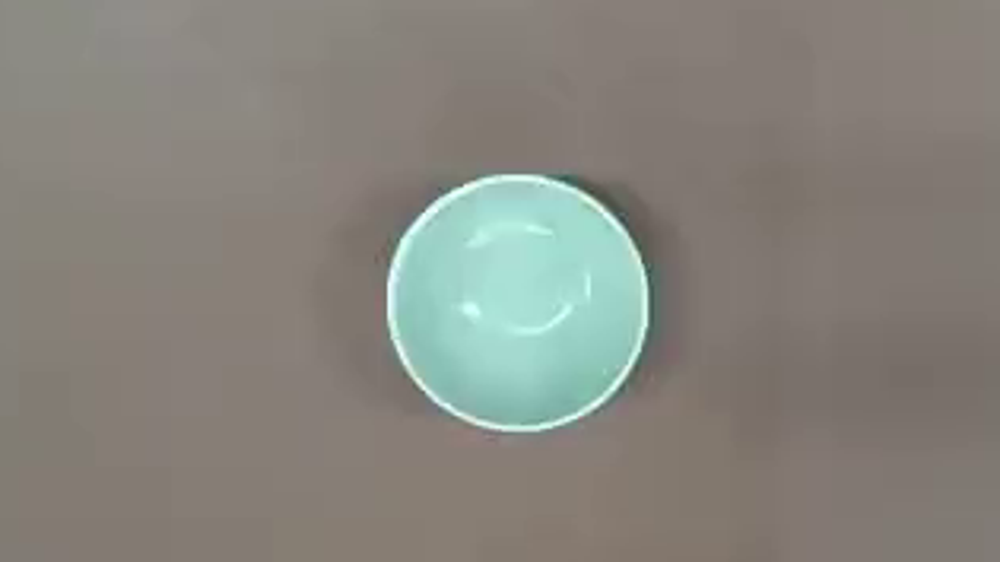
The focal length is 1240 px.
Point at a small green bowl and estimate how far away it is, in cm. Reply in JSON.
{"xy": [519, 284], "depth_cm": 59.8}
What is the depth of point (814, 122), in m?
0.609
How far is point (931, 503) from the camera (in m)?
0.650
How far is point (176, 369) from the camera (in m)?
0.621
